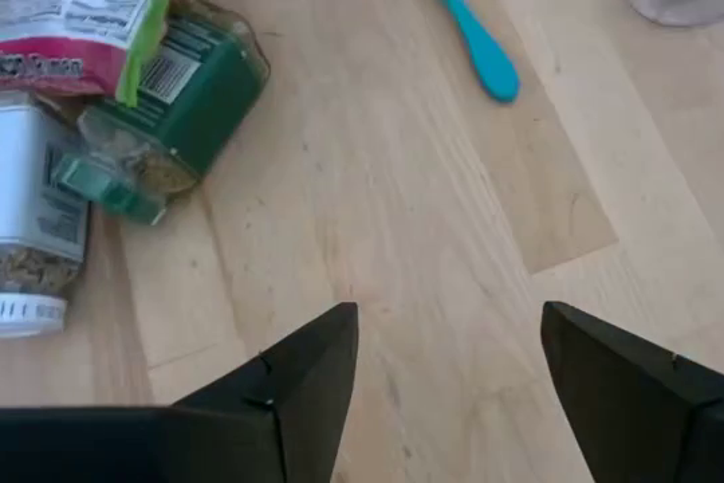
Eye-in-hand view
Up or down, and how much, to bring the fingers in line with the bagel jar in the wrist camera picture (mm)?

4 mm up.

Which direction and how far sideways to align the fingertips with the teal spoon?
A: 29 mm to the right
B: 29 mm to the left

A

From the gripper's perspective, how far above or below its aim is the teal spoon?
A: 71 mm down
B: 71 mm up

B

